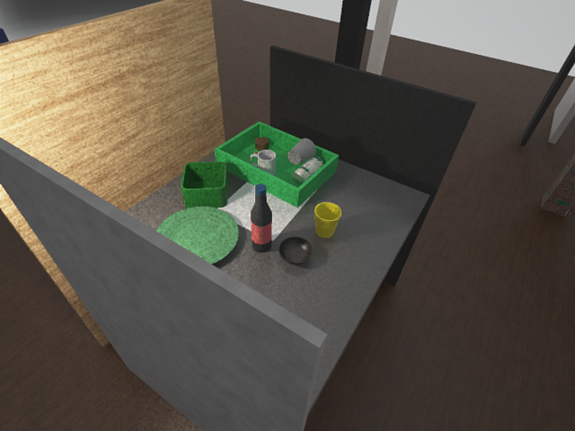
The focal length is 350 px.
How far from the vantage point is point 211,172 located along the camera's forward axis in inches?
49.34

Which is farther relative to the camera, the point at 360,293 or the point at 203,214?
the point at 203,214

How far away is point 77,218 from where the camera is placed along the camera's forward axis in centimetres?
63.2

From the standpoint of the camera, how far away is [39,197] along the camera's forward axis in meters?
0.70

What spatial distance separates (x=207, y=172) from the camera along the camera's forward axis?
1.25 m

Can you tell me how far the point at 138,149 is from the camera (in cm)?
132.2

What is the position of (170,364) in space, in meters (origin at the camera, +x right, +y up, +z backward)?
(-0.317, -0.402, -0.952)

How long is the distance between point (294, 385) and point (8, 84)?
99.6 cm

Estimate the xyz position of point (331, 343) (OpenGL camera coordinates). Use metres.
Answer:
(0.109, -0.313, -0.861)

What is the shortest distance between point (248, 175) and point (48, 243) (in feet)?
2.07

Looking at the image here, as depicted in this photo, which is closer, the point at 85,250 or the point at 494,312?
the point at 85,250

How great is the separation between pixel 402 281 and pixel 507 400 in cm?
68.1

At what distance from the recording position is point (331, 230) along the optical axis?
1079 mm

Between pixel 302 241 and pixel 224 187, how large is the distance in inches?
12.23

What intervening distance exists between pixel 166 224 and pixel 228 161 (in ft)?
1.09

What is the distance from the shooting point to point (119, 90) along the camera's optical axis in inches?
45.57

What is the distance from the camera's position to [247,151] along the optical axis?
141.9 centimetres

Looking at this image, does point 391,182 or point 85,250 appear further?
point 391,182

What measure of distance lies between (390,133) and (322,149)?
30.0cm

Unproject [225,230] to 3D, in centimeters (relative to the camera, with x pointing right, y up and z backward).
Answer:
(-19.6, -4.6, -110.3)

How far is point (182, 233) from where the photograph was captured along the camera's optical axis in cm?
109.4

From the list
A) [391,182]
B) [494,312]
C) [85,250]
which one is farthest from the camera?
[494,312]

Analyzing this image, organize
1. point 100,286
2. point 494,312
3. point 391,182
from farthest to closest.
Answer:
1. point 494,312
2. point 391,182
3. point 100,286
